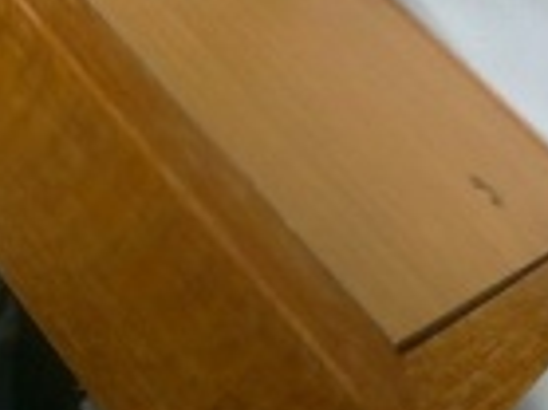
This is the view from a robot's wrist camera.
Tell me the distance from the camera to pixel x=546, y=218. (Unit: metres) Leave out the unit.
Answer: 0.153
When you look at this photo, can you tell me which of the two, pixel x=104, y=317 or pixel x=447, y=92, is positioned farther away from the camera that took it?
Answer: pixel x=447, y=92
Quick one: pixel x=368, y=376 or pixel x=510, y=84, which is farther out from the camera?
Answer: pixel x=510, y=84
camera to pixel x=96, y=273 distance pls
(Unit: metres) Leave out the unit.
Answer: 0.066
Can you tell if pixel x=104, y=76 is more than 0.11 meters away from the camera? Write 1 for yes and 0 for no.
Answer: 0
